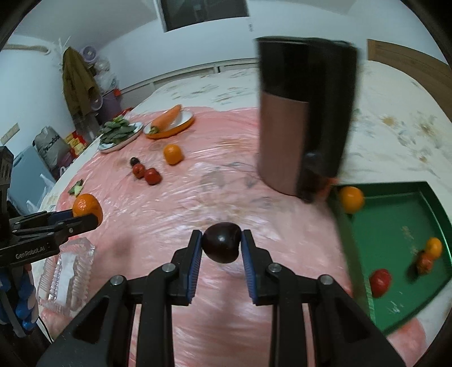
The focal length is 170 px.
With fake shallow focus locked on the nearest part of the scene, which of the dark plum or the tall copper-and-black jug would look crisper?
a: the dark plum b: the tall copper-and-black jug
a
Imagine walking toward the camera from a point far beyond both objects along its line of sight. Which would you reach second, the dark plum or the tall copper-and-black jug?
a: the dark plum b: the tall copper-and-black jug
a
